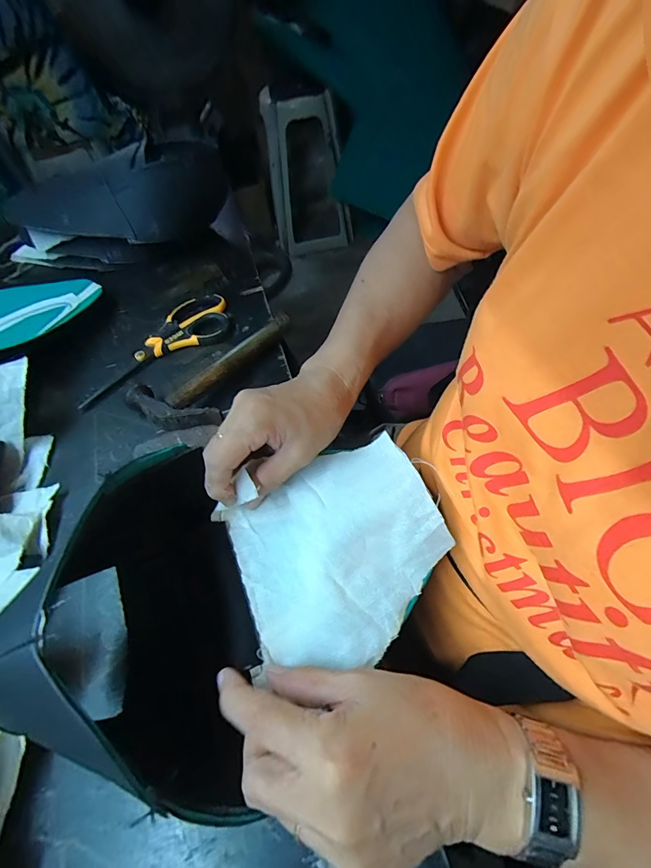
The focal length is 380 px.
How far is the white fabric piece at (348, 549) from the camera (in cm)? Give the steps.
Opposite edges: (306, 466), (376, 665)
Real size across the view ≈ 14.4 cm
Size in pixels = sqrt((376 - 306)^2 + (665 - 466)^2) = 211 px
Depth = focal length * real size / size in pixels = 380 * 14.4 / 211 = 25.9 cm
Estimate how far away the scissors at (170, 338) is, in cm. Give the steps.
Opposite edges: (79, 404), (232, 327)
Real size across the view ≈ 19.9 cm
Size in pixels = sqrt((232 - 79)^2 + (404 - 327)^2) = 171 px
Depth = focal length * real size / size in pixels = 380 * 19.9 / 171 = 44.2 cm
